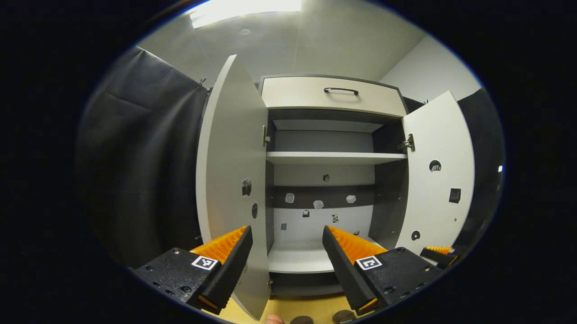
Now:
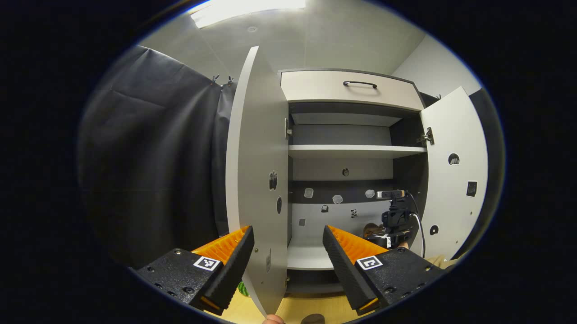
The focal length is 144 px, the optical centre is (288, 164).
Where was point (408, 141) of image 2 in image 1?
[389, 147]
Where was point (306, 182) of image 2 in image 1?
[287, 187]
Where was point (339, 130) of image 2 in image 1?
[320, 136]
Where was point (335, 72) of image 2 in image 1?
[317, 78]
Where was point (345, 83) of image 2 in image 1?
[326, 89]
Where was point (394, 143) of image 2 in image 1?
[376, 149]
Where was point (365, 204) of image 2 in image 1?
[346, 209]
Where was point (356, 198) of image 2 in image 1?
[337, 203]
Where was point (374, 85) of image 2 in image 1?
[355, 92]
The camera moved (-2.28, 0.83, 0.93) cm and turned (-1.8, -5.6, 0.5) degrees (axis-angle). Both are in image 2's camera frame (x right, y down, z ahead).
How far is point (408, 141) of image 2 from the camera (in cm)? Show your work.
In image 1: (389, 147)
Lens distortion: too large to triangulate
Depth by eye ≈ 41.9 cm
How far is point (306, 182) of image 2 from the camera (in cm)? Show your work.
In image 1: (287, 187)
Lens distortion: small
With the camera's turn undone = (287, 187) rotated by (1.8, 5.6, -0.5) degrees = (301, 182)
Shift in x = 301 − 306 = -5 px, too small to triangulate
Depth by eye ≈ 65.4 cm
